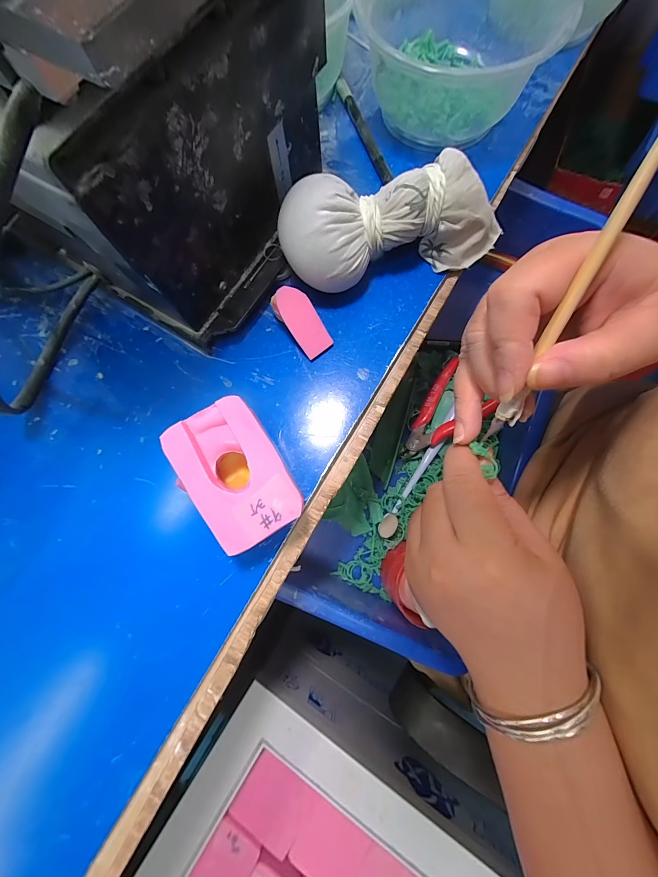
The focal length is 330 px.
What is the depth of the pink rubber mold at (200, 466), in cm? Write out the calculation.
Edges: (195, 413), (272, 535)
True size ≈ 7.8 cm
Size in pixels = sqrt((272 - 195)^2 + (535 - 413)^2) = 144 px
Distance from the camera = focal length * true size / size in pixels = 330 * 7.8 / 144 = 17.9 cm
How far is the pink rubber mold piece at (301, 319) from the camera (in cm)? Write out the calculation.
Edges: (278, 289), (325, 351)
True size ≈ 5.0 cm
Size in pixels = sqrt((325 - 278)^2 + (351 - 289)^2) = 78 px
Distance from the camera = focal length * true size / size in pixels = 330 * 5.0 / 78 = 21.2 cm
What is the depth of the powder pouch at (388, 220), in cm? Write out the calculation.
Edges: (280, 246), (491, 205)
True size ≈ 13.5 cm
Size in pixels = sqrt((491 - 280)^2 + (246 - 205)^2) = 215 px
Distance from the camera = focal length * true size / size in pixels = 330 * 13.5 / 215 = 20.7 cm
